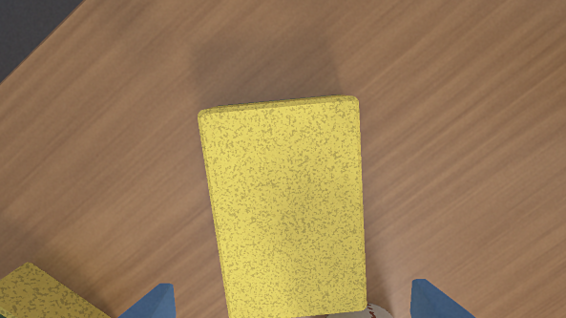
Question: Which object has the greater depth, pixel [10, 204] or the sponge at [287, 205]?
Answer: Pixel [10, 204]

Question: Can you tell how much farther the camera is from pixel [115, 109] than from pixel [293, 169]? (in cm)
Answer: 2.7 cm

Question: Check whether the distance from the camera to pixel [517, 252] exceeds 9 cm. Answer yes or no.
Answer: Yes

Question: Work out how far pixel [525, 168] is from the camera's viewpoint. (in cm)
Answer: 17.5 cm

Question: Depth reading at pixel [552, 55]? (in cm)
Answer: 16.1 cm

Question: Report the depth value at pixel [332, 62]. (in cm)
Answer: 16.2 cm

